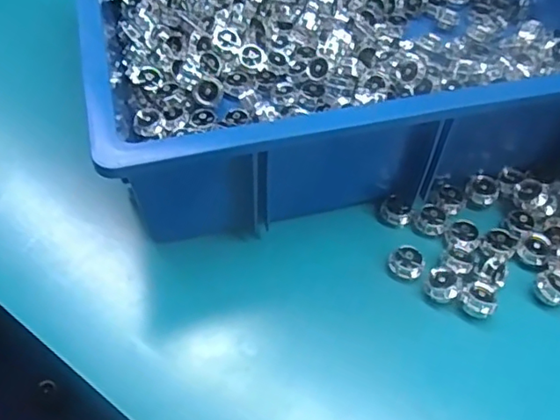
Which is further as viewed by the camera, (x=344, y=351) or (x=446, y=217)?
(x=446, y=217)

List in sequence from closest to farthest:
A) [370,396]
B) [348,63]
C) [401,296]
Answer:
[370,396]
[401,296]
[348,63]

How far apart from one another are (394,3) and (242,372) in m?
0.410

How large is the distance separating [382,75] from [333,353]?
0.246 metres

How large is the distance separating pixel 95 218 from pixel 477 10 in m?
0.436

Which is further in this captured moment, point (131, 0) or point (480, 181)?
point (131, 0)

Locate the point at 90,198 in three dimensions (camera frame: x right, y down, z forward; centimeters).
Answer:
(-15.2, -1.0, 47.3)

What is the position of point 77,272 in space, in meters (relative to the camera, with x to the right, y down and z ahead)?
(-0.143, 0.045, 0.419)

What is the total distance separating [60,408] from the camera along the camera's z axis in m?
0.578

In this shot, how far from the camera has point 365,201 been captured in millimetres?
456

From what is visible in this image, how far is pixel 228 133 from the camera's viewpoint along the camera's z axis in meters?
0.353

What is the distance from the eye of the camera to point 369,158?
414 millimetres

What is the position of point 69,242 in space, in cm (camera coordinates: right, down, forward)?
(-15.8, 2.4, 44.3)

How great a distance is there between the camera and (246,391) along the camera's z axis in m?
0.368

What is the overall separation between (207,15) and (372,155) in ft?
0.773

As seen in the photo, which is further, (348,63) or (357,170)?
(348,63)

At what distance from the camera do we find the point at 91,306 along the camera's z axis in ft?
1.311

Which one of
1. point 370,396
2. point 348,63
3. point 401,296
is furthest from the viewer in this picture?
point 348,63

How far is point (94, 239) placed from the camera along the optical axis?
17.51 inches

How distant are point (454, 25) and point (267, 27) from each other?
0.623 feet

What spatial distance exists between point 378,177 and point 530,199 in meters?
0.118

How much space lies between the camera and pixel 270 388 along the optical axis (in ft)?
1.212

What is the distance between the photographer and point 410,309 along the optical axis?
0.407m
